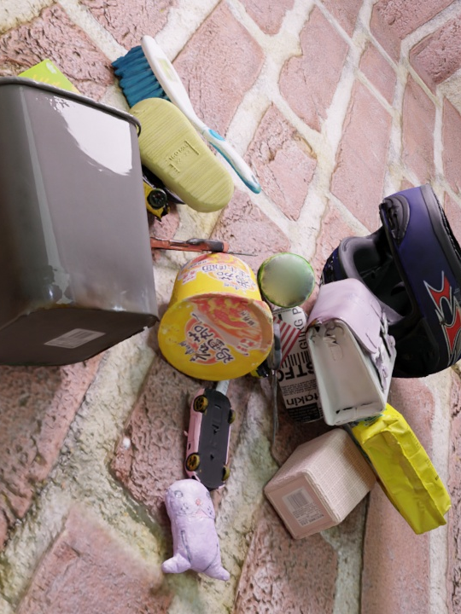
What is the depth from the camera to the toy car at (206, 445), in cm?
91.6
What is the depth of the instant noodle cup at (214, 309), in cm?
97.4
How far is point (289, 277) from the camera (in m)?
1.055
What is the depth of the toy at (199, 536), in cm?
82.3
